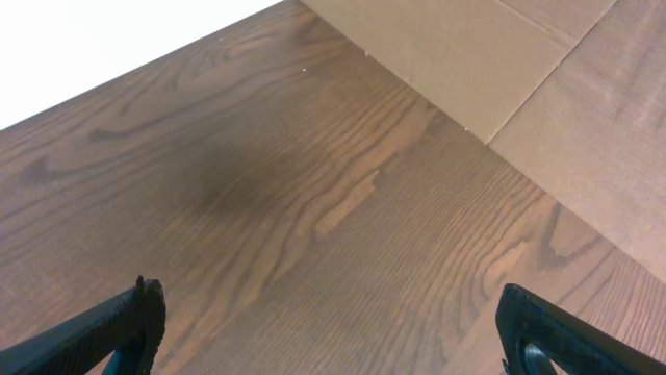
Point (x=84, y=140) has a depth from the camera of 40 centimeters.
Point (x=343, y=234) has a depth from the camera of 39 centimeters.
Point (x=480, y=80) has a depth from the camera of 43 centimeters.
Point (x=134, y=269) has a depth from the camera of 34 centimeters.
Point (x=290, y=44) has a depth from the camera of 53 centimeters.
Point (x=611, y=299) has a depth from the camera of 40 centimeters.
